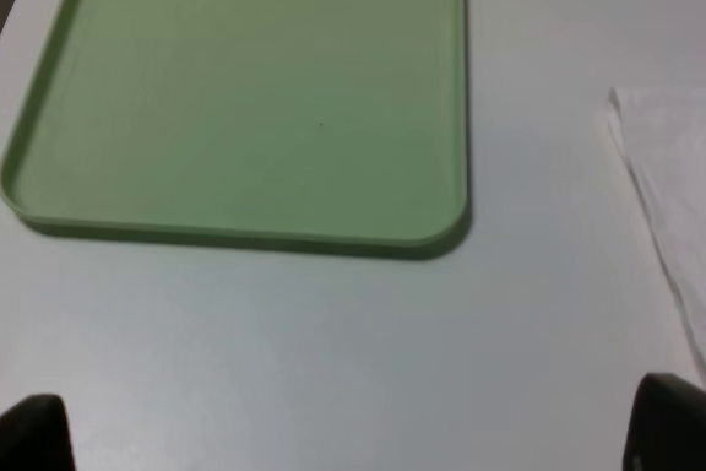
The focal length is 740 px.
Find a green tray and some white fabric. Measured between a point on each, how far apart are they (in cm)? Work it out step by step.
Green tray: at (255, 103), depth ≈ 40.6 cm
White fabric: at (658, 125), depth ≈ 39.6 cm
Difference across the image ≈ 21.4 cm
Depth difference = 40.6 - 39.6 = 1.0 cm
Distance = √(difference across the image² + depth difference²) = √(21.4² + 1.0²) = 21.4 cm
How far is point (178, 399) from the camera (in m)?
0.328
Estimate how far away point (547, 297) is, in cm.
34.9
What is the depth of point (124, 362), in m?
0.337
